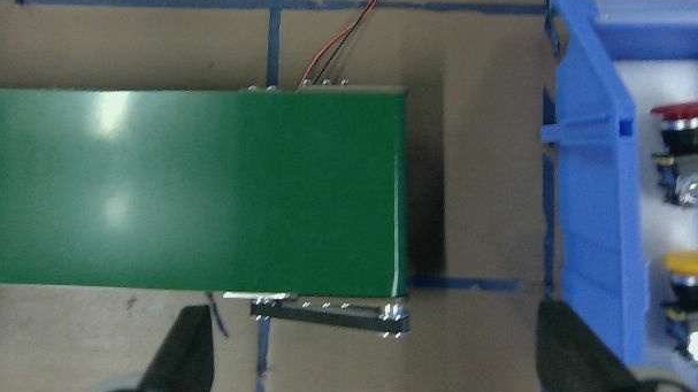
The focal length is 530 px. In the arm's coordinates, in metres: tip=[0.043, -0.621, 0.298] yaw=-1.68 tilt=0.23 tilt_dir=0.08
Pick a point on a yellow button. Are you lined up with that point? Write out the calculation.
Yellow button: at (681, 261)
Spot straight below the gripper: (364, 238)
Gap right in the picture ~ 0.238 m
Gap up in the picture ~ -0.024 m
Picture right, in the arm's axes = (cos(yaw), sin(yaw)) = (cos(-1.68), sin(-1.68)) = (-0.109, -0.994)
Picture up, in the arm's axes = (-sin(yaw), cos(yaw)) = (0.994, -0.109)
Move = gap right * picture right + gap up * picture up = 0.238 * (-0.109, -0.994) + (-0.024) * (0.994, -0.109) = (-0.050, -0.234) m
Goal = tip + move = (0.043, -0.621) + (-0.050, -0.234) = (-0.007, -0.855) m
Length of the move = sqrt((-0.050)**2 + (-0.234)**2) = 0.239 m
Lined up (within 0.02 m)? 0.239 >= 0.02, so no
